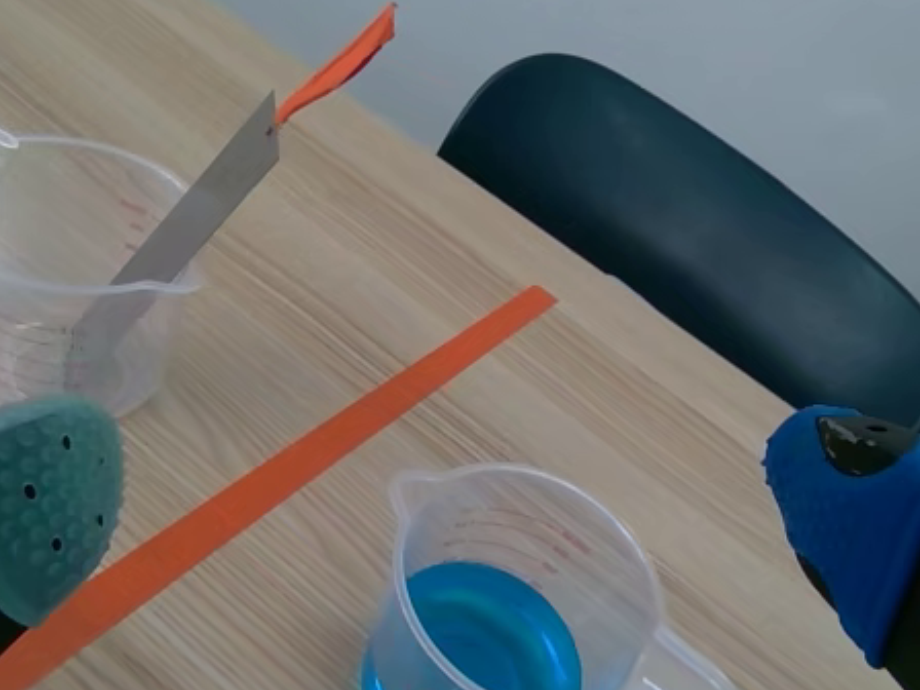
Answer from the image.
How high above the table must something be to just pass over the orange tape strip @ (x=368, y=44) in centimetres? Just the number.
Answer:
18.6
